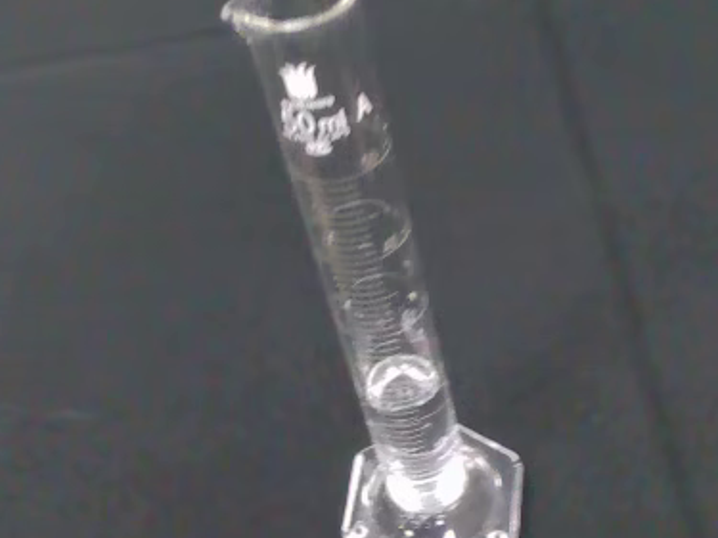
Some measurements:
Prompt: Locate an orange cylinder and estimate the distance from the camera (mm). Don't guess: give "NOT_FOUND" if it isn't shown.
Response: NOT_FOUND

Prompt: If I'm looking through this camera, how far away is the spot at (253,148)? Answer in mm. Answer in a sentence.
Response: From the viewpoint of this photo, the spot at (253,148) is 542 millimetres away.

Prompt: Check whether the camera can see a cylinder. Return a boolean.
Response: true

Prompt: Now find how far the spot at (671,318) is from the spot at (125,188). Answer in mm. Answer in a sentence.
Response: The estimated distance from the spot at (671,318) to the spot at (125,188) is 255 millimetres.

